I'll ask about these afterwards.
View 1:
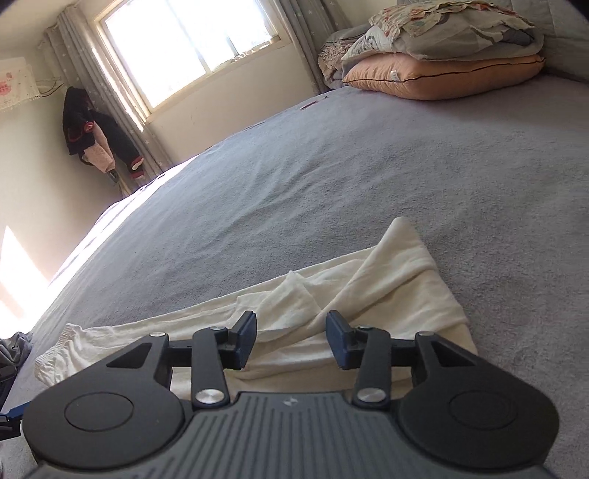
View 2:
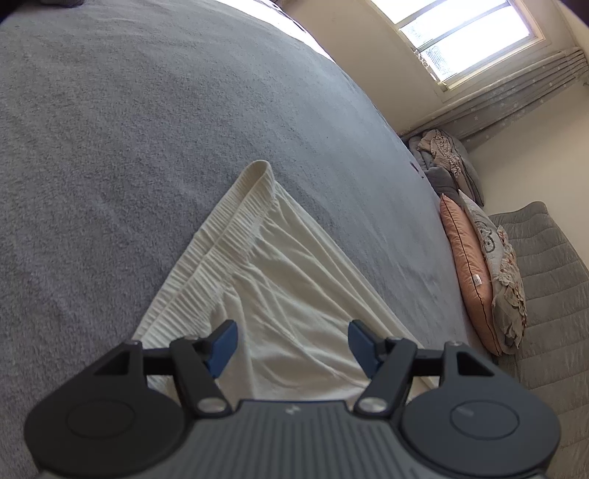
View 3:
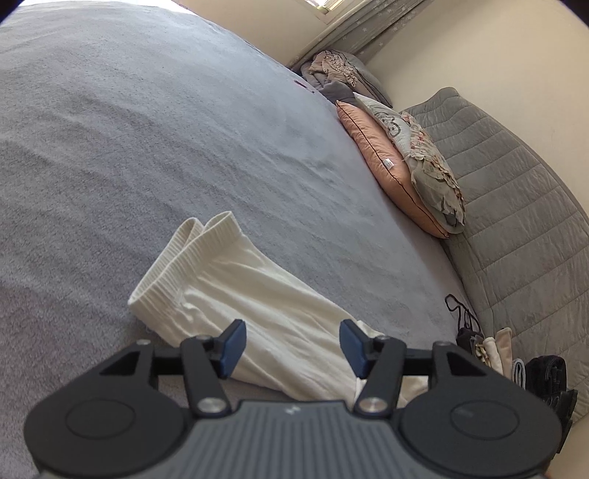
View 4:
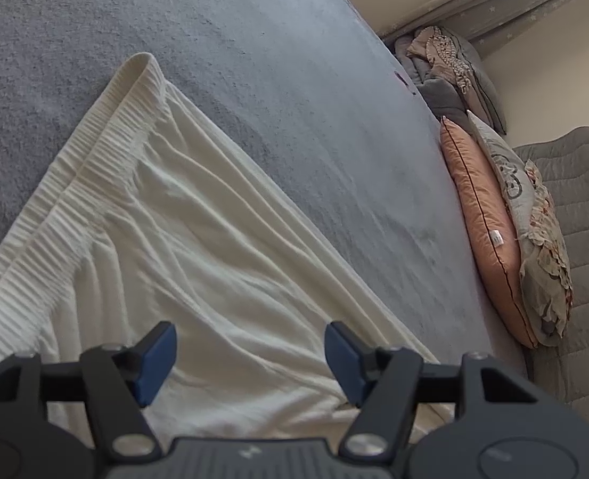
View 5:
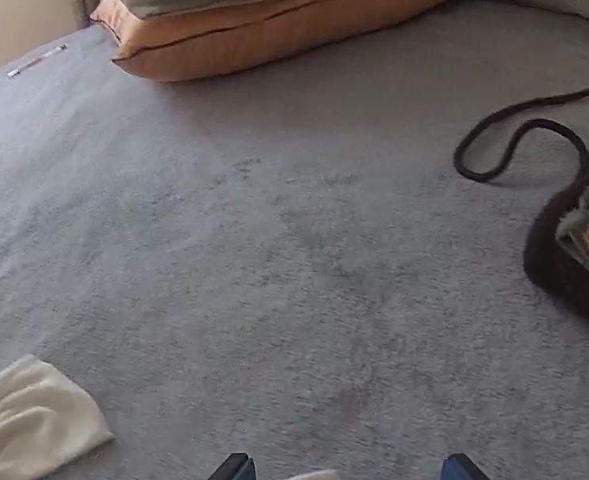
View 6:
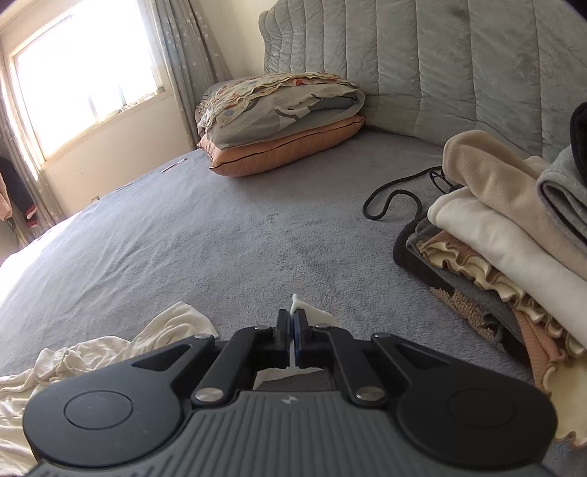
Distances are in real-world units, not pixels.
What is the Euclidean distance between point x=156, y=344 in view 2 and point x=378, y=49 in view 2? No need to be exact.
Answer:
Somewhere around 2.43 m.
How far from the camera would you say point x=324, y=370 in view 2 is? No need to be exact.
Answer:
I'd say 0.22 m.
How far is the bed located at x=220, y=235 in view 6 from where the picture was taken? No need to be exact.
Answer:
Close to 0.45 m.
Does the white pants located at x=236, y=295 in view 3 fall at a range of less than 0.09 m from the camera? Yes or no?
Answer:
No
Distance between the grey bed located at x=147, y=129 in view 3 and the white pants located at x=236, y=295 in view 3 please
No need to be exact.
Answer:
About 0.22 m apart.
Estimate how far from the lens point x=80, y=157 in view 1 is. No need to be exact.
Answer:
It's roughly 1.79 m from the lens.
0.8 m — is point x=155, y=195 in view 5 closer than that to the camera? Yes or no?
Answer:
Yes
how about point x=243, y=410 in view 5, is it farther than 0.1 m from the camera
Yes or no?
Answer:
Yes
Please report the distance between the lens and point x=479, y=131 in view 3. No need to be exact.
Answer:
Depth: 1.03 m.
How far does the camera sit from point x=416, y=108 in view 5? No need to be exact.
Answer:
That's 0.45 m.
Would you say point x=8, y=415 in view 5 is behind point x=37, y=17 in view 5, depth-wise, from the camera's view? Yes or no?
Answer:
No
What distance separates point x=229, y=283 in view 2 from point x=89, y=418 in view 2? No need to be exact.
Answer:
My estimate is 0.15 m.
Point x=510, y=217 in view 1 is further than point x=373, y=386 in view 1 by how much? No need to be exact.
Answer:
Roughly 0.11 m farther from the camera.
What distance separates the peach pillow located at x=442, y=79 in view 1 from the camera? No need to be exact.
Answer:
0.37 m.
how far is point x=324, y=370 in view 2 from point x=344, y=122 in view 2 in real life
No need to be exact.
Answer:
0.57 m or so.
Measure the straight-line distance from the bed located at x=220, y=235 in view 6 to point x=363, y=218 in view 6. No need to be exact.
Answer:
Looks like 0.23 m.
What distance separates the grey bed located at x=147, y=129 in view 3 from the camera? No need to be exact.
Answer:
Somewhere near 0.26 m.
